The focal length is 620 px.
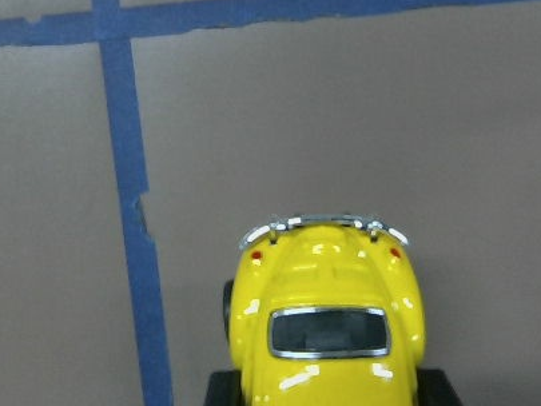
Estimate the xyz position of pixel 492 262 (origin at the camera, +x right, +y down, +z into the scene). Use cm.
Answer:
(7.3, 2.0, 20.4)

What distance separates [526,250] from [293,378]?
0.106 meters

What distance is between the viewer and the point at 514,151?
0.200m

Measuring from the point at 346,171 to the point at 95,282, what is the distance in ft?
0.296

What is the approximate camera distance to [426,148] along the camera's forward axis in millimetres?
200

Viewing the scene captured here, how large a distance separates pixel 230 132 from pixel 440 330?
95 millimetres

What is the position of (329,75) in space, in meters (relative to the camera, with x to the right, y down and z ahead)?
(0.019, -0.041, 0.198)

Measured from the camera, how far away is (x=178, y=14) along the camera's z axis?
0.644 ft

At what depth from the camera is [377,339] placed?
138 millimetres

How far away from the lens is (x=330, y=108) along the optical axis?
7.84 inches

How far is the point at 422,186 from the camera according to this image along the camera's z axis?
0.202 metres

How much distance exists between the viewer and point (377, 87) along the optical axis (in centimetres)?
19.8

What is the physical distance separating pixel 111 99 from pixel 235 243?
61mm

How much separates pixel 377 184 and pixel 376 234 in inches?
1.86

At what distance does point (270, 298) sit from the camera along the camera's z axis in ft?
0.474

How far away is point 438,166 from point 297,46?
0.060m

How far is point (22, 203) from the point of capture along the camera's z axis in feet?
0.669

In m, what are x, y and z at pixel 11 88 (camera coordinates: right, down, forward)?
(-0.083, -0.037, 0.200)
